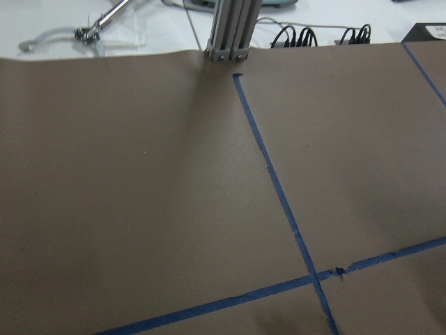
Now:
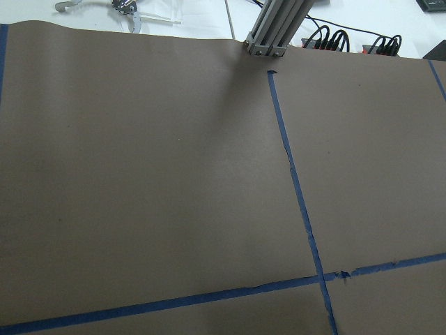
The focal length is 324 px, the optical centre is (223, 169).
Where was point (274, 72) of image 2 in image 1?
[240, 75]
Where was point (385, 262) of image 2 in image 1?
[384, 251]
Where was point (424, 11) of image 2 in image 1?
[393, 1]
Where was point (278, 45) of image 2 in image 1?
[238, 47]
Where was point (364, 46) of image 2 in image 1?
[336, 41]
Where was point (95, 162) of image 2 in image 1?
[57, 187]
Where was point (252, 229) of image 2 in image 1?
[232, 235]
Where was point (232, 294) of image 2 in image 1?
[216, 307]
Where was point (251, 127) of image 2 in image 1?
[221, 131]
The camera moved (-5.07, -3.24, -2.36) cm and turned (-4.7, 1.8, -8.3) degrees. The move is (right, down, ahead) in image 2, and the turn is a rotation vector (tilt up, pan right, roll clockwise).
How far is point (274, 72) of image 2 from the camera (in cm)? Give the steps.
Match in image 1: (240, 75)
Lens distortion: small
With the camera's turn undone = (240, 75) rotated by (4.7, -1.8, 8.3) degrees = (246, 49)
Shift in x = 246 − 274 = -28 px
Pixels from centre = 246 − 223 = 23 px
Depth = (focal length × move right − pixels from centre × move ahead) / shift = (324 × (-5.07) − 23 × (-2.36)) / (-28) = (-1642.68 − (-54.28)) / (-28) = -1588.4 / (-28) = 56.7 cm
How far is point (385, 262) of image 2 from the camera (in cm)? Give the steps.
Match in image 1: (384, 251)
Lens distortion: small
With the camera's turn undone = (384, 251) rotated by (4.7, -1.8, 8.3) degrees = (357, 243)
Shift in x = 357 − 385 = -28 px
Pixels from centre = 357 − 223 = 134 px
Depth = (focal length × move right − pixels from centre × move ahead) / shift = (324 × (-5.07) − 134 × (-2.36)) / (-28) = (-1642.68 − (-316.24)) / (-28) = -1326.44 / (-28) = 47.4 cm
